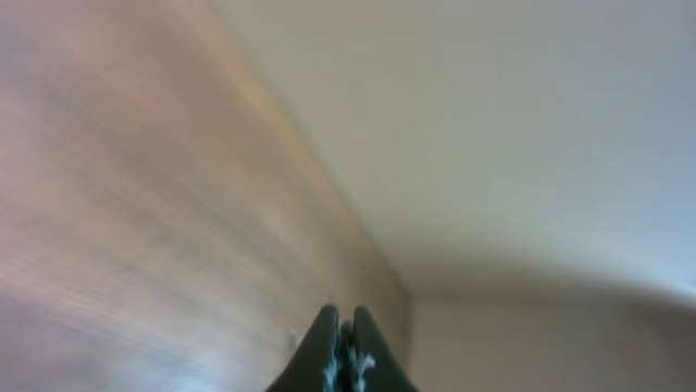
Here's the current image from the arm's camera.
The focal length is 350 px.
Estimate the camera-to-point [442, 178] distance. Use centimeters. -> About 64.5 cm
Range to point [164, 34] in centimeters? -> About 39.1 cm
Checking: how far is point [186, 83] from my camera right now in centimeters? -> About 41.2 cm
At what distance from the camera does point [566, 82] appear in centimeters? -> About 44.8 cm
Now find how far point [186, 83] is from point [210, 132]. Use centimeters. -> About 6.2 cm
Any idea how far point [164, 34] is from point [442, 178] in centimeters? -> About 47.7 cm
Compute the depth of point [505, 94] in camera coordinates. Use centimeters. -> About 48.2 cm
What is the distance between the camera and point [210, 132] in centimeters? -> About 43.8 cm
